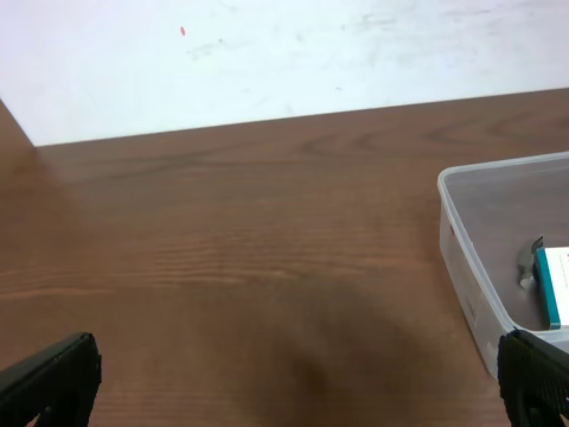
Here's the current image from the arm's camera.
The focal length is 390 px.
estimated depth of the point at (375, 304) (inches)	15.4
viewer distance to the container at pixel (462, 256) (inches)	12.5
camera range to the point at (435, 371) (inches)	13.0
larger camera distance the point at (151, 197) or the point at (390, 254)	point at (151, 197)
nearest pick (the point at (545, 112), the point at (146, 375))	point at (146, 375)
